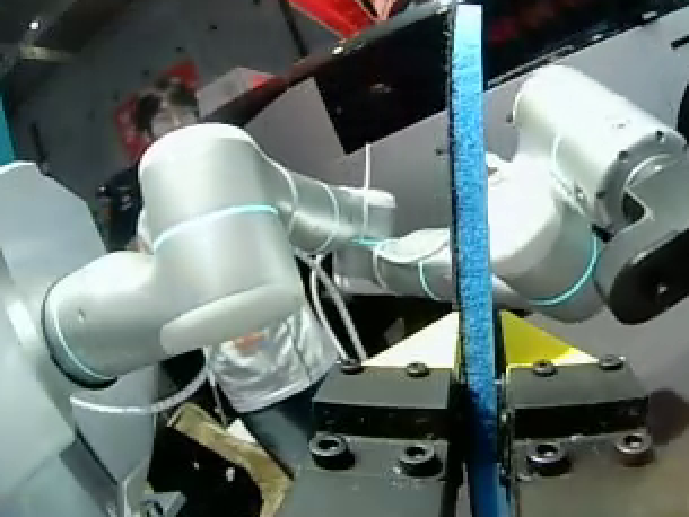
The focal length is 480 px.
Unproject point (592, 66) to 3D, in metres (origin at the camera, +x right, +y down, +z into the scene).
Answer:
(1.346, -1.036, 2.213)

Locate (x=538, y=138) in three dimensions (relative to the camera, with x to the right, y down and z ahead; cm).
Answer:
(17.2, -10.5, 39.1)

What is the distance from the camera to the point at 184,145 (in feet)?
1.30

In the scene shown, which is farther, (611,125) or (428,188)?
(428,188)

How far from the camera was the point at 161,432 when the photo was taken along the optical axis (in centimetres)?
187.1

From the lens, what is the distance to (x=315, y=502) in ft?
0.24

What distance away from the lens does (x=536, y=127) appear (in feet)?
1.30

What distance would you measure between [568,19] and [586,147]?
250.6 cm

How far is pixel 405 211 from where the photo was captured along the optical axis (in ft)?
8.81

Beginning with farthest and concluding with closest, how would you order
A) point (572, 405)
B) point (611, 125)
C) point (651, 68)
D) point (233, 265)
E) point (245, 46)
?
1. point (245, 46)
2. point (651, 68)
3. point (233, 265)
4. point (611, 125)
5. point (572, 405)

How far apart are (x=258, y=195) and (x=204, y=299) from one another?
0.337 ft

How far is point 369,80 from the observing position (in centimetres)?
267.6

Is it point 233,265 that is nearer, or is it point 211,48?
point 233,265

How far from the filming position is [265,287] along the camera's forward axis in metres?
0.40

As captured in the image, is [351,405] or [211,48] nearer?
[351,405]

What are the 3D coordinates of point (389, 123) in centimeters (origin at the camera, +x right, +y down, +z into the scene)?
(24.9, -77.3, 265.7)

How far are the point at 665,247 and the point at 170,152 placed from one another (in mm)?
383

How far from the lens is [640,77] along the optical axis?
7.095 feet

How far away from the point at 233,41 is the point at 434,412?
692.7 cm

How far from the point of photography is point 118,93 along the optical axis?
21.653ft

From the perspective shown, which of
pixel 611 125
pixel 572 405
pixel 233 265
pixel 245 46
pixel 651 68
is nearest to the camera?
pixel 572 405

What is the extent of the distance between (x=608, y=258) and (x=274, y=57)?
6.60 meters

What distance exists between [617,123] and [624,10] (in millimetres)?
2590
